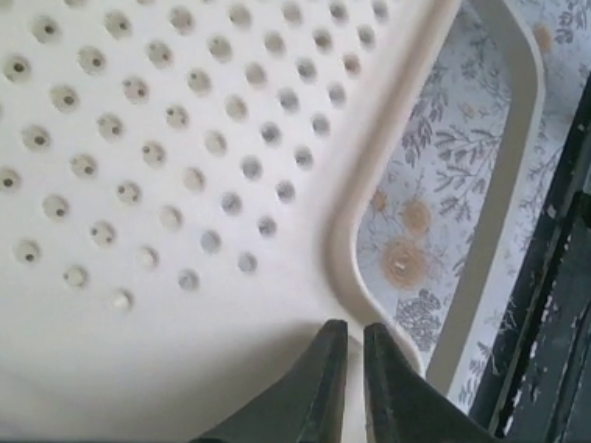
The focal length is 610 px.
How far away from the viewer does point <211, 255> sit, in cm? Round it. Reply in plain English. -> From the viewpoint of this photo, point <211, 255> is 13 cm away.
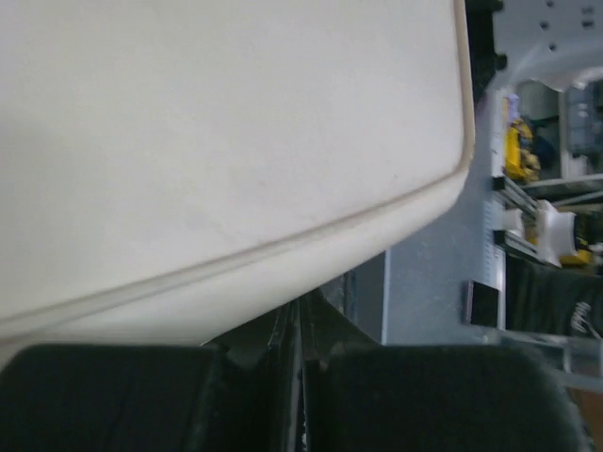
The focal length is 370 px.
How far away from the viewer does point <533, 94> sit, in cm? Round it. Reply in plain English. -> From the viewpoint of this photo, point <533, 94> is 311 cm away.
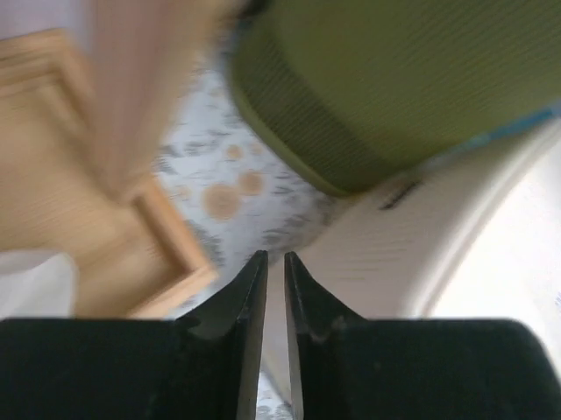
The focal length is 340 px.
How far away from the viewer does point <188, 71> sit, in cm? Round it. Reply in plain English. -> From the viewpoint of this photo, point <188, 71> is 11 cm away.
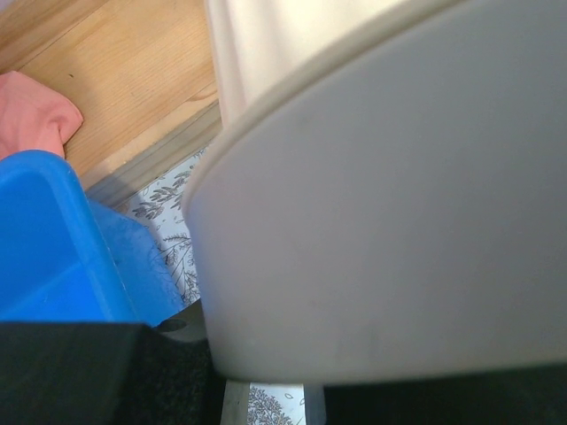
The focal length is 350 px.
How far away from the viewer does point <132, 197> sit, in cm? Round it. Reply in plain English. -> From the viewpoint of this photo, point <132, 197> is 34 cm away.
